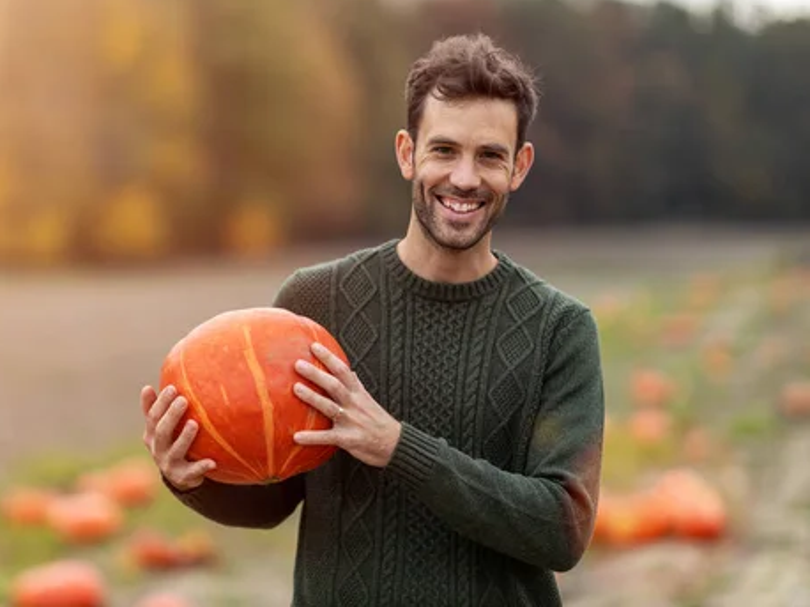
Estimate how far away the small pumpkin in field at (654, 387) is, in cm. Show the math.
Opposite edges: (630, 387), (673, 387)
Real span ≈ 34.3 cm
Span in pixels = 673 - 630 = 43 px
Focal length ≈ 1230 px
Depth = focal length × real span / span in pixels = 1230 × 34.3 / 43 = 981.1 cm
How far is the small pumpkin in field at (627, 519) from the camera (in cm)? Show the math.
Opposite edges: (594, 527), (670, 527)
Real span ≈ 37.2 cm
Span in pixels = 670 - 594 = 76 px
Depth = focal length × real span / span in pixels = 1230 × 37.2 / 76 = 602.1 cm
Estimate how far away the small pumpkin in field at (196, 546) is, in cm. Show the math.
Opposite edges: (176, 548), (217, 548)
Real span ≈ 19.7 cm
Span in pixels = 217 - 176 = 41 px
Depth = focal length × real span / span in pixels = 1230 × 19.7 / 41 = 591.0 cm
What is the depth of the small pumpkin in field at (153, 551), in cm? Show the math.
Opposite edges: (126, 553), (179, 553)
Real span ≈ 25.5 cm
Span in pixels = 179 - 126 = 53 px
Depth = focal length × real span / span in pixels = 1230 × 25.5 / 53 = 591.8 cm
